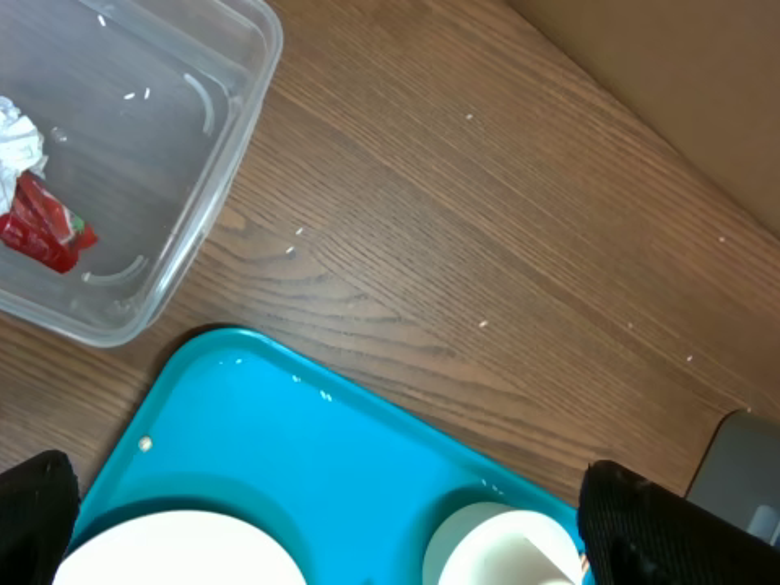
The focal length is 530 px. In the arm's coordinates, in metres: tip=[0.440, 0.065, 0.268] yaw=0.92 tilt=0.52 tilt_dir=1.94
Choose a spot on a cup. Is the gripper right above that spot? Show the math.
Cup: at (499, 545)
Spot straight below the gripper: (212, 337)
Gap right in the image ≈ 0.191 m
Gap up in the image ≈ -0.142 m
Image right, in the arm's axes = (cos(yaw), sin(yaw)) = (cos(0.92), sin(0.92)) = (0.606, 0.796)
Image up, in the arm's axes = (-sin(yaw), cos(yaw)) = (-0.796, 0.606)
Move = gap right * image right + gap up * image up = 0.191 * (0.606, 0.796) + (-0.142) * (-0.796, 0.606) = (0.229, 0.066) m
Goal = tip + move = (0.440, 0.065) + (0.229, 0.066) = (0.669, 0.131) m
Distance to move = sqrt(0.229^2 + 0.066^2) = 0.238 m
Lined up (within 0.02 m)? 0.238 >= 0.02, so no
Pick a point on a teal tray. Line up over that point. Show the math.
Teal tray: at (286, 452)
Spot straight below the gripper: (212, 337)
Gap right in the image ≈ 0.052 m
Gap up in the image ≈ -0.083 m
Image right, in the arm's axes = (cos(yaw), sin(yaw)) = (cos(0.92), sin(0.92)) = (0.606, 0.796)
Image up, in the arm's axes = (-sin(yaw), cos(yaw)) = (-0.796, 0.606)
Move = gap right * image right + gap up * image up = 0.052 * (0.606, 0.796) + (-0.083) * (-0.796, 0.606) = (0.098, -0.009) m
Goal = tip + move = (0.440, 0.065) + (0.098, -0.009) = (0.538, 0.056) m
Distance to move = sqrt(0.098^2 + (-0.009)^2) = 0.098 m
Lined up to begin with (within 0.02 m)? 0.098 >= 0.02, so no
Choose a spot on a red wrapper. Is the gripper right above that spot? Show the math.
Red wrapper: at (41, 228)
Spot straight below the gripper: (212, 337)
Gap right in the image ≈ -0.097 m
Gap up in the image ≈ 0.065 m
Image right, in the arm's axes = (cos(yaw), sin(yaw)) = (cos(0.92), sin(0.92)) = (0.606, 0.796)
Image up, in the arm's axes = (-sin(yaw), cos(yaw)) = (-0.796, 0.606)
Move = gap right * image right + gap up * image up = -0.097 * (0.606, 0.796) + 0.065 * (-0.796, 0.606) = (-0.111, -0.038) m
Goal = tip + move = (0.440, 0.065) + (-0.111, -0.038) = (0.329, 0.027) m
Distance to move = sqrt((-0.111)^2 + (-0.038)^2) = 0.117 m
Lined up (within 0.02 m)? 0.117 >= 0.02, so no
